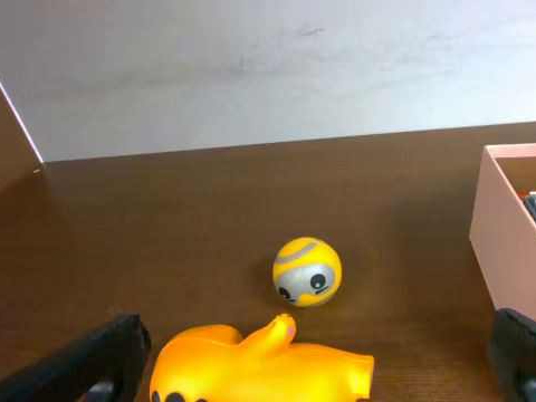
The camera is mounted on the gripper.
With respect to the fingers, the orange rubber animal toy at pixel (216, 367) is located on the left.
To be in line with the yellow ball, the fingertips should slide 9 millimeters left.
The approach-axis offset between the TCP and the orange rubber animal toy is 73 millimeters.
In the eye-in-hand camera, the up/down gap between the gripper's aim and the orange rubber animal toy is 104 millimeters down.
